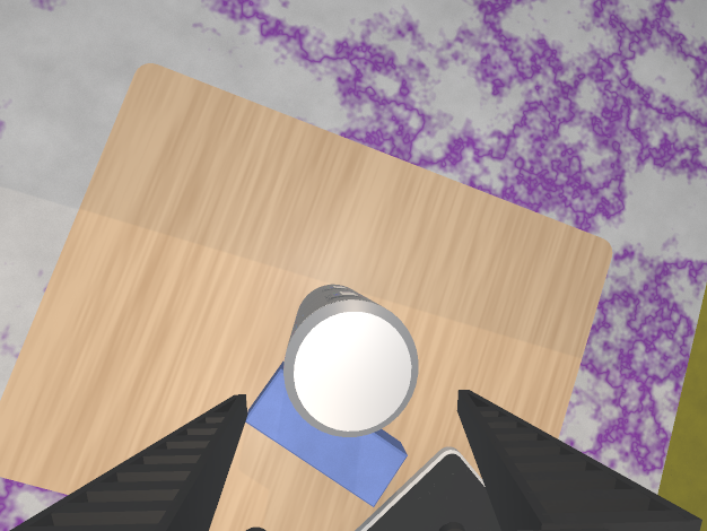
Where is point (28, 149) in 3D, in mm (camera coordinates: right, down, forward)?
(-222, -79, 252)

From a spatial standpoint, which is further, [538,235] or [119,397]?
[538,235]

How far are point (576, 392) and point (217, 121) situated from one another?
34.6 centimetres

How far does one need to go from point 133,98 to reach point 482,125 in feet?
0.85

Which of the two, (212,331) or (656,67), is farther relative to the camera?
(656,67)

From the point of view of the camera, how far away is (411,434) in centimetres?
28.2

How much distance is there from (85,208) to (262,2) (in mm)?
196

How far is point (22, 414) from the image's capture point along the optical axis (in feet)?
0.82

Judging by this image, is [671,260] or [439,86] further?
[671,260]

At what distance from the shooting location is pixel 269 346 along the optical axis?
0.27 metres

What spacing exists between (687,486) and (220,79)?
5.089 ft

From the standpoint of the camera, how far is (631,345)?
11.95 inches

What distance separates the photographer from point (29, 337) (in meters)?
0.25

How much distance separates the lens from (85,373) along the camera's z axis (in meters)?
0.26

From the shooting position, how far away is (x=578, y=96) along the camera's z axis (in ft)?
0.98

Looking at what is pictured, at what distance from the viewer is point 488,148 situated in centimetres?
29.0

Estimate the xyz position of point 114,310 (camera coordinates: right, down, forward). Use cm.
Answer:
(-16.5, 3.0, 25.8)
